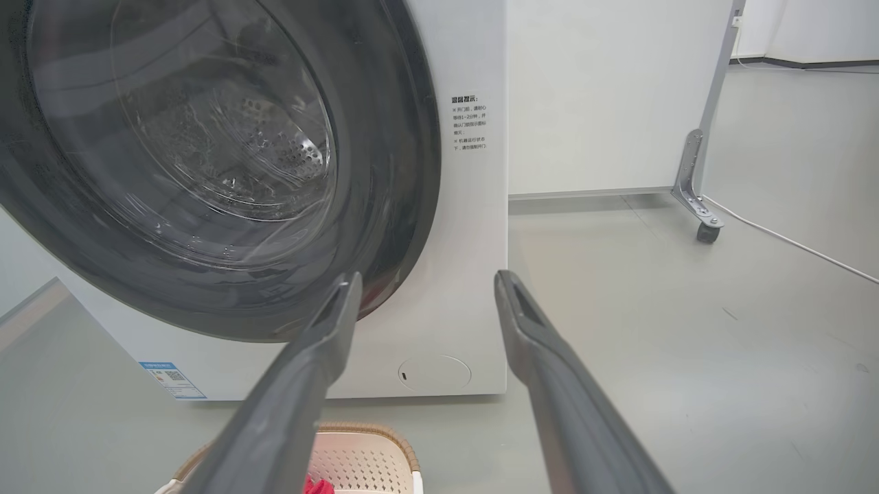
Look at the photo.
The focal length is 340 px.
To fit around the printed label at pixel x=468, y=103, the fingers should spread 3.4 centimetres.
Seen from the camera, of the washing machine and the printed label at pixel x=468, y=103 the further one is the washing machine.
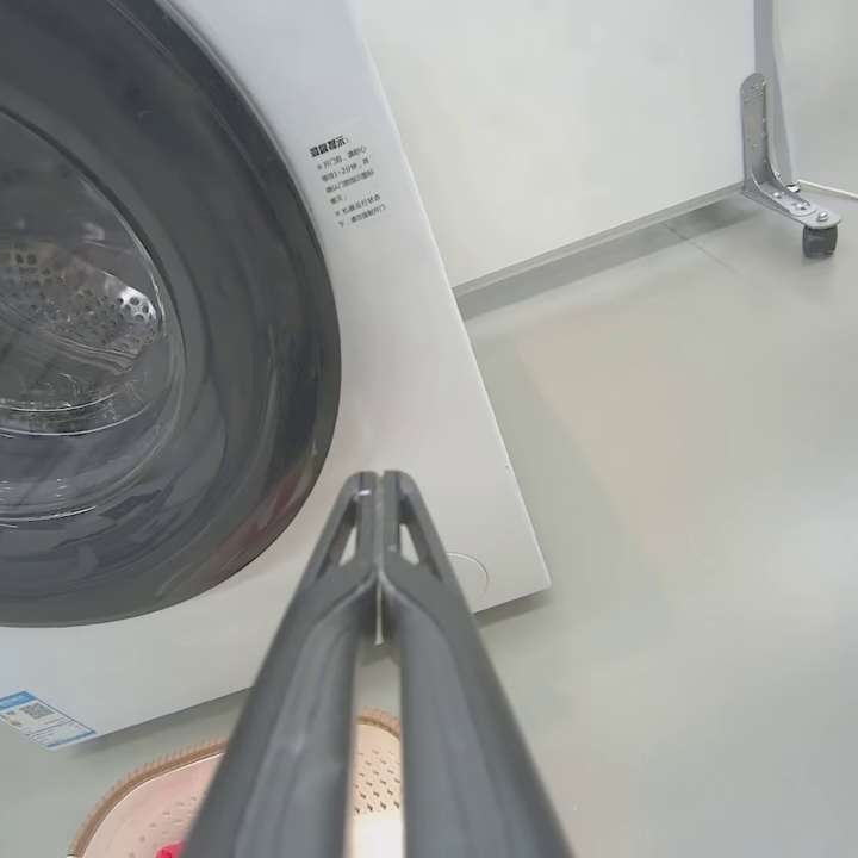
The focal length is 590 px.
Seen from the camera, of the washing machine and the printed label at pixel x=339, y=156 the further one is the washing machine.
